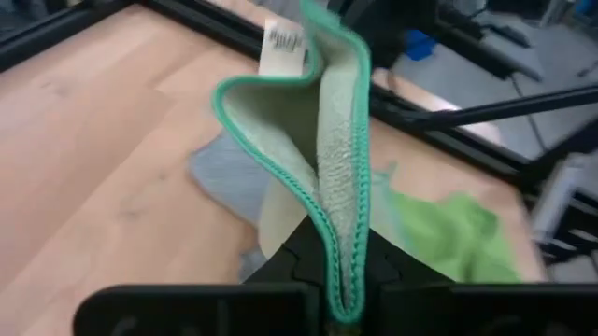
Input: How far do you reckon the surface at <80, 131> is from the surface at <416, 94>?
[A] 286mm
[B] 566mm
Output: B
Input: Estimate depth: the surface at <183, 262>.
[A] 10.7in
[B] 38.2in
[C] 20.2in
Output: A
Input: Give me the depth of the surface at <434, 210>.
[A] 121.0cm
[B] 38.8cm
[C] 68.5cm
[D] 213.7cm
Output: B
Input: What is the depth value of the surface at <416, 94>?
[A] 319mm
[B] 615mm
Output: B
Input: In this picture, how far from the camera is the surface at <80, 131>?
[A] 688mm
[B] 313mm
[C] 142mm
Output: B
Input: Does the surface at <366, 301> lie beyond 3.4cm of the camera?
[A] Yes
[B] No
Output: A
